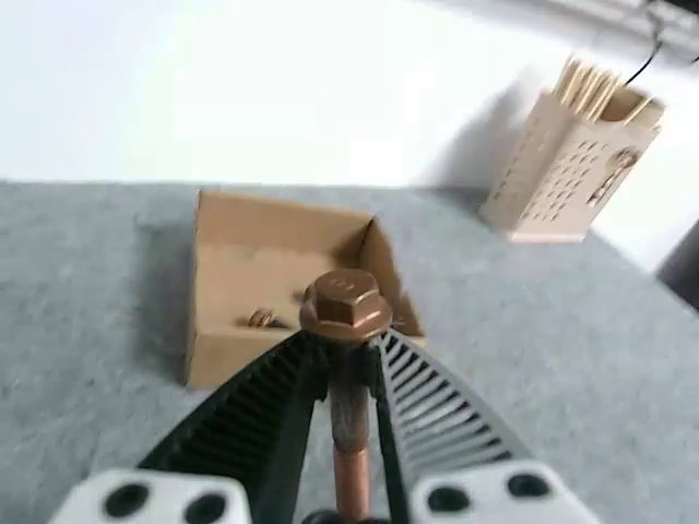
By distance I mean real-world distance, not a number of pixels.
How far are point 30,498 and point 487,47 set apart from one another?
555mm

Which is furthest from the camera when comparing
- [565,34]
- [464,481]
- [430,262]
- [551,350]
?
[565,34]

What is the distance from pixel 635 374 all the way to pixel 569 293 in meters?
0.111

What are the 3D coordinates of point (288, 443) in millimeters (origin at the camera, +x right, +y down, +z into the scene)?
(-12, 35, 95)

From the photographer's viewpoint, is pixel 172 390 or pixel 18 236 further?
pixel 18 236

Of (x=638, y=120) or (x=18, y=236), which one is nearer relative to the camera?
(x=18, y=236)

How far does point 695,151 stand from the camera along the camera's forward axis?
83.1 cm

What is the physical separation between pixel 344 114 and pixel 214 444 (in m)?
0.467

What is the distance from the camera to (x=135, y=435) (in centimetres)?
27.5

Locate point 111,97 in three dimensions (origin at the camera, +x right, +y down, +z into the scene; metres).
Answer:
(-0.194, -0.134, 0.405)

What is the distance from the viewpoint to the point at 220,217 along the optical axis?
1.326 ft

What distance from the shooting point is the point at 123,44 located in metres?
0.383

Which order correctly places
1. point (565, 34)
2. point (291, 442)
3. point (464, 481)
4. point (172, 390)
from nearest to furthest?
point (464, 481) → point (291, 442) → point (172, 390) → point (565, 34)

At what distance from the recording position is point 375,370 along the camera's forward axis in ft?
0.356

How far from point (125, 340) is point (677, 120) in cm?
82.4

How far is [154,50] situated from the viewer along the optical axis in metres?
0.397

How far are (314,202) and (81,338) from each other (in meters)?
0.278

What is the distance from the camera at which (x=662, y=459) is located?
1.254 feet

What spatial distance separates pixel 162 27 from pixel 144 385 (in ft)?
0.901

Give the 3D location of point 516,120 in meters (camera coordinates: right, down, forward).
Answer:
(0.215, -0.180, 0.635)

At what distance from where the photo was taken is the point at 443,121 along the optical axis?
0.584 m

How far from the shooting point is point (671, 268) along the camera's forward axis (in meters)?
1.119

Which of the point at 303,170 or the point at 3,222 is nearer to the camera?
the point at 3,222
